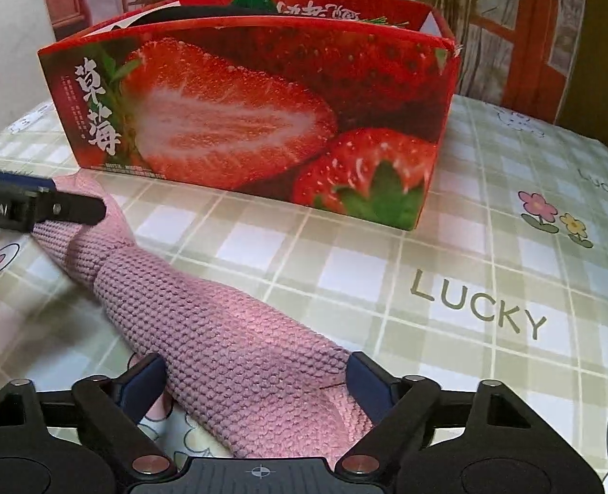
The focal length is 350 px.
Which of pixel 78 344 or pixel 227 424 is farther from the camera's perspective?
pixel 78 344

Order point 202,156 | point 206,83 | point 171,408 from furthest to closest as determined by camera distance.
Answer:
point 202,156
point 206,83
point 171,408

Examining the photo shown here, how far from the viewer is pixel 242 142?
0.763 feet

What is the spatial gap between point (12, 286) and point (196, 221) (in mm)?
153

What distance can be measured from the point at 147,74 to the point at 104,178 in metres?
0.124

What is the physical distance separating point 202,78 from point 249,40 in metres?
0.043

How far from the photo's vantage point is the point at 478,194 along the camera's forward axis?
28.1 cm

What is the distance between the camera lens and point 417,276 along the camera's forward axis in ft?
0.708

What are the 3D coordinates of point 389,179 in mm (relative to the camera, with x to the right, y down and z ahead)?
(55, -43, 219)

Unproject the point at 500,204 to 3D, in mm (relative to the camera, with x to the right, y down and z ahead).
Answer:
(172, -39, 274)

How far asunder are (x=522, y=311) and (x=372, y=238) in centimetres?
11.4

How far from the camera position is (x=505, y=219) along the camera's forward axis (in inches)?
10.24

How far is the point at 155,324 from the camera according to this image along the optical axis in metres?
0.147

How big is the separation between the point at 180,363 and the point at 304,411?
5.5cm

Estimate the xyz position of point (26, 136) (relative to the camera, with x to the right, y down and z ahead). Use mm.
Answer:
(-394, -174, 383)

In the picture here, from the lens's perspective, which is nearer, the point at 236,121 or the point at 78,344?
the point at 78,344

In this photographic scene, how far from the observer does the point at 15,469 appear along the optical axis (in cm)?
3.8

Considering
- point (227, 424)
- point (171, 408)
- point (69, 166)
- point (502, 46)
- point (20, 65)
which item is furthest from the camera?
point (20, 65)

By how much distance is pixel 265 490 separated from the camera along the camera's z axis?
0.049m

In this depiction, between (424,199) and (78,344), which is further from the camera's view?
(424,199)

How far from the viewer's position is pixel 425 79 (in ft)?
0.546

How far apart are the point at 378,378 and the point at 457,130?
13.82 inches

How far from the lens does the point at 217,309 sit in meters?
0.159
